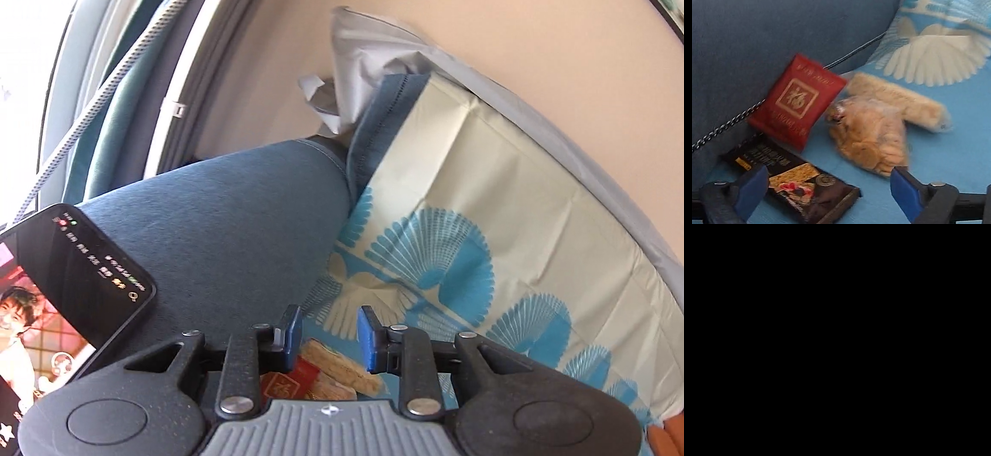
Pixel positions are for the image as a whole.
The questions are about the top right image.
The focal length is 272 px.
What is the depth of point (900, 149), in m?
0.230
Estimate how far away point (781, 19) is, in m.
0.229
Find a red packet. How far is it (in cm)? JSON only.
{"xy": [797, 101], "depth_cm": 23.9}
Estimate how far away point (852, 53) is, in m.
0.354
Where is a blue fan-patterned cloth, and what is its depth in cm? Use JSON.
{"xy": [959, 153], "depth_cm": 25.6}
